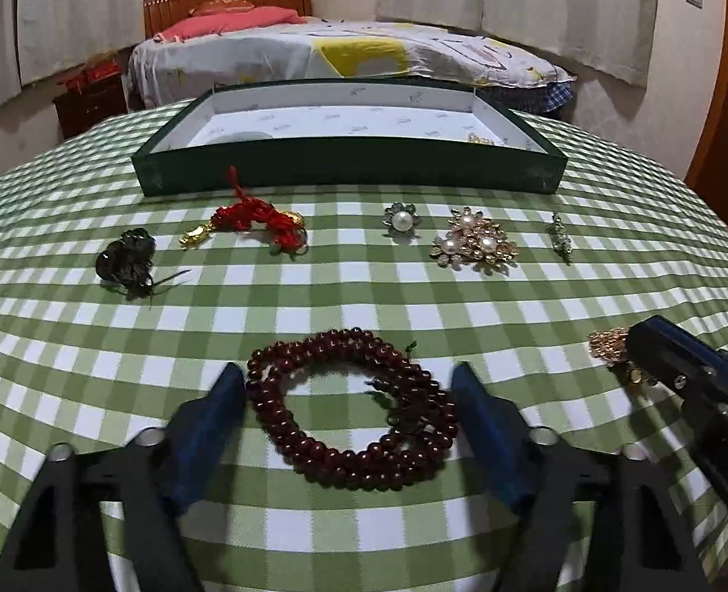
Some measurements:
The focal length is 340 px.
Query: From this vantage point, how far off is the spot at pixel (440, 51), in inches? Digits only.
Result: 25.0
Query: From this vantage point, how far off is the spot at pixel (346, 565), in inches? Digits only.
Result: 3.1
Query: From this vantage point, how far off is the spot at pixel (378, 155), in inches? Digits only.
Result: 8.1
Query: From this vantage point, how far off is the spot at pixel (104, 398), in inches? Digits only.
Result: 4.1
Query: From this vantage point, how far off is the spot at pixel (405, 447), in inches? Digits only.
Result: 4.1
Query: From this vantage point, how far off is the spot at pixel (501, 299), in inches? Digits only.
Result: 6.2
